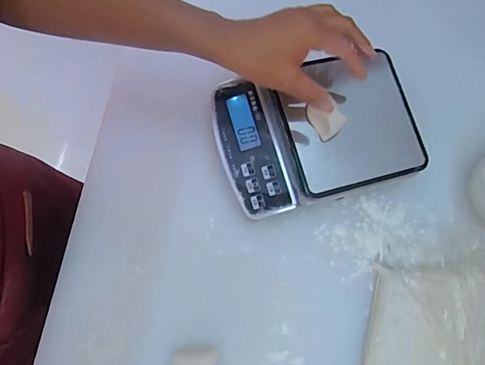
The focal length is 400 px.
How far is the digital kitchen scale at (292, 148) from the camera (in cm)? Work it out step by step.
Edges: (219, 157), (407, 101)
True span: about 22.3 cm
Span in pixels = sqrt((407 - 219)^2 + (157 - 101)^2) = 196 px
Distance = focal length * true span / span in pixels = 400 * 22.3 / 196 = 45.5 cm
